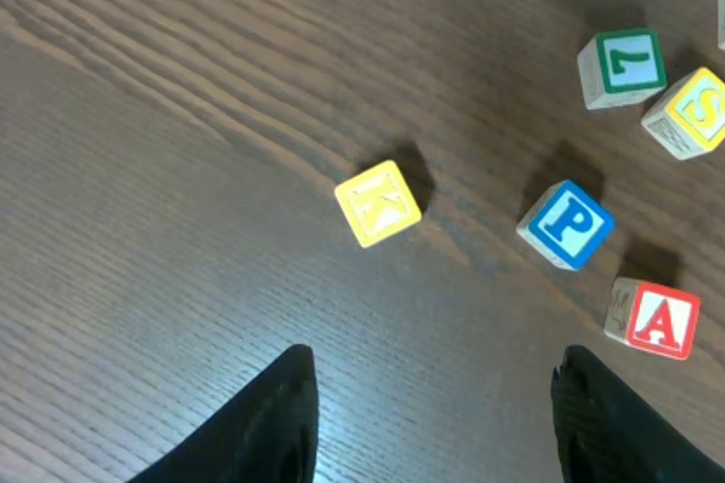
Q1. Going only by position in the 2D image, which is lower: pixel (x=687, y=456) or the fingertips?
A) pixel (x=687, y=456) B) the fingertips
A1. A) pixel (x=687, y=456)

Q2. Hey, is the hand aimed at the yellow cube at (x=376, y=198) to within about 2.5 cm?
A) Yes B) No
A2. B) No

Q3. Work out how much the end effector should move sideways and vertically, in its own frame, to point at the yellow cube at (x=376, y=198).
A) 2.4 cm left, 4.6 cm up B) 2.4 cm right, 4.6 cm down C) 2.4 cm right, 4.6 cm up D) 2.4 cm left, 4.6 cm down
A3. D) 2.4 cm left, 4.6 cm down

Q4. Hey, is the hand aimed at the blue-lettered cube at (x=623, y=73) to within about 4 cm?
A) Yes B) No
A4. B) No

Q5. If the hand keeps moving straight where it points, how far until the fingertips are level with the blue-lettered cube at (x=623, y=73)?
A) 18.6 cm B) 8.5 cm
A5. A) 18.6 cm

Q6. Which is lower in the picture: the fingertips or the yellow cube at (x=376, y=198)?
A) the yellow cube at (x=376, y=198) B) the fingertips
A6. B) the fingertips

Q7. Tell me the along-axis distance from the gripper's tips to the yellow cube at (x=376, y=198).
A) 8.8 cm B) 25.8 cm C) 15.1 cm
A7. C) 15.1 cm

